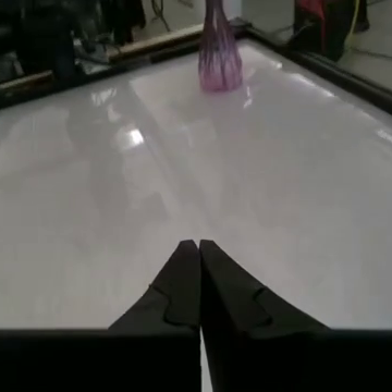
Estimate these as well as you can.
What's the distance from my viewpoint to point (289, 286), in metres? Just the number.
0.280
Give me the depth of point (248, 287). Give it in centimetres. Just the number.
7.4
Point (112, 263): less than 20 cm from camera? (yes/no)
no
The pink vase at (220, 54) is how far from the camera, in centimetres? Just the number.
53.2
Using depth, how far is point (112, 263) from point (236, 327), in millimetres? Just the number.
274
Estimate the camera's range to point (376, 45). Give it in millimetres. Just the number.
2669
